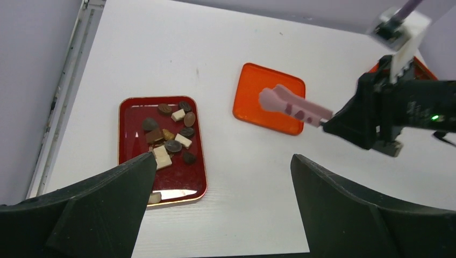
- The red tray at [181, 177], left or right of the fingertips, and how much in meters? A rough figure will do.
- Left: 0.10 m
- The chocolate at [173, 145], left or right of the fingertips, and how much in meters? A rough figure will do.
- Left: 0.12 m
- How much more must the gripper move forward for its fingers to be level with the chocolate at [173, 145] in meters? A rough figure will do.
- 0.20 m
